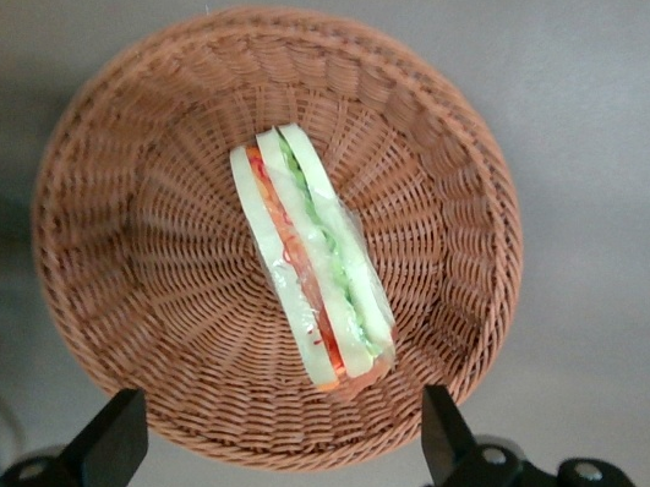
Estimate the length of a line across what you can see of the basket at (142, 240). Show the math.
Physical span ≈ 28.8 cm
Edge pixels: (81, 93), (478, 383)
Apparent span = √((478 − 81)² + (383 − 93)²) = 492 px
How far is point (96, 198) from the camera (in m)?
0.299
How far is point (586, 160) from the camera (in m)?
0.319
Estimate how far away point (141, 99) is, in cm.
27.3
